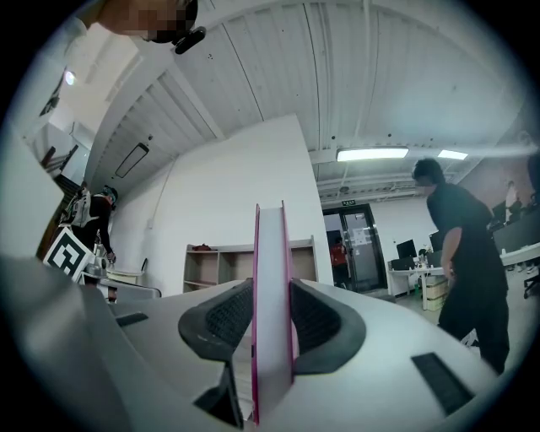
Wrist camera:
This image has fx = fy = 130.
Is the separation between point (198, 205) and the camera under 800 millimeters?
no
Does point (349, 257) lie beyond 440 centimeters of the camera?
no
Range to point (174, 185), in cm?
Its depth is about 142.1 centimeters.
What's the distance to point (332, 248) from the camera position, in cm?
It's about 309.6 centimeters away.
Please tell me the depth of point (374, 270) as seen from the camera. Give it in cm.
Approximately 261.7 centimeters.
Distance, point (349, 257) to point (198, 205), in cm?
Just about 344.2 centimeters.
